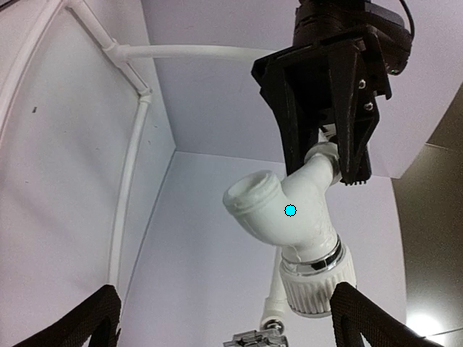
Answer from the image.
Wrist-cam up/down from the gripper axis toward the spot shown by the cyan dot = Up
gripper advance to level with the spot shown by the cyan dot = 1.1 centimeters
